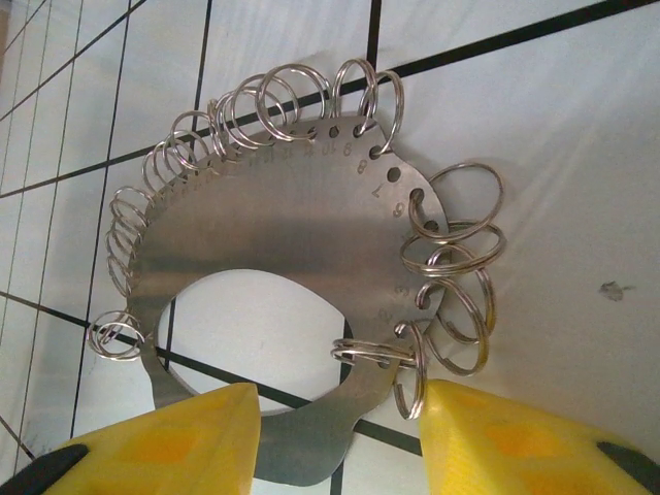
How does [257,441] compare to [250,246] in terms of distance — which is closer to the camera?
[257,441]

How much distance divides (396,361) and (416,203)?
0.135ft

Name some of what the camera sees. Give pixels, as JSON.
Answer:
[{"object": "keyring", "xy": [268, 227]}]

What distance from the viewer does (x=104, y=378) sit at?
0.722 feet

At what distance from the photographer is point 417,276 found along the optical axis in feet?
0.344

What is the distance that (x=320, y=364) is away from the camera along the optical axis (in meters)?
0.123

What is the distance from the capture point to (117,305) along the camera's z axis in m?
0.220

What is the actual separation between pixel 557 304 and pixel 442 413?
3.4 centimetres

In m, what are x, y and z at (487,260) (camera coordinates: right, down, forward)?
(0.036, 0.002, 0.093)

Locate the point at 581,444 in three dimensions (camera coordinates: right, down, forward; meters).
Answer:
(0.039, 0.030, 0.062)

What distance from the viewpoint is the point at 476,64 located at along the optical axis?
102mm

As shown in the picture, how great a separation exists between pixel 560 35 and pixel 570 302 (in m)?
0.059

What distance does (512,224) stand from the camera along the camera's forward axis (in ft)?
0.302

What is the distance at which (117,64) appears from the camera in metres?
0.264

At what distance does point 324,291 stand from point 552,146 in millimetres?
71

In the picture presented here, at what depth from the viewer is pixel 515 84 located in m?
0.095

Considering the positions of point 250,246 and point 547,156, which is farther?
point 250,246
